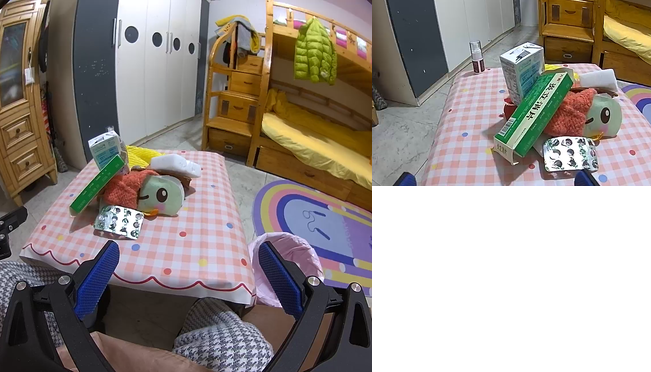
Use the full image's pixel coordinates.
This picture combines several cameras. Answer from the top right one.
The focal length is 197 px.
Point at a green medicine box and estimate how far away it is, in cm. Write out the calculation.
Pixel: (532, 115)
Edge pixels: (502, 156), (565, 71)
Apparent size = sqrt((565 - 502)^2 + (156 - 71)^2) = 106 px
Actual size ≈ 15.6 cm
Distance = focal length * actual size / apparent size = 197 * 15.6 / 106 = 29.0 cm
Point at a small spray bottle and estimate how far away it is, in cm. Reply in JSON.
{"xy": [476, 58], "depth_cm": 54.7}
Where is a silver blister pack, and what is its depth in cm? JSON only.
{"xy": [571, 153], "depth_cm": 27.8}
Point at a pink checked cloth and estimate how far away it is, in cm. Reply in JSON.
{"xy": [470, 175], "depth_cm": 29.6}
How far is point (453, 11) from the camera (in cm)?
133.3
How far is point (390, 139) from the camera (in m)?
1.036
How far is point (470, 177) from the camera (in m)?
0.294
